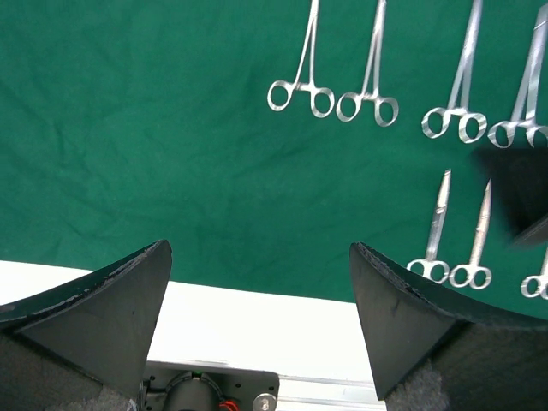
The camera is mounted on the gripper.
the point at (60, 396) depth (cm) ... 8
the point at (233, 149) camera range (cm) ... 36
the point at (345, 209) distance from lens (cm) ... 38
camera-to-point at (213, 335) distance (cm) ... 39
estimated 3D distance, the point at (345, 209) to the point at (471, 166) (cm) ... 16
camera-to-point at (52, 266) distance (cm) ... 36
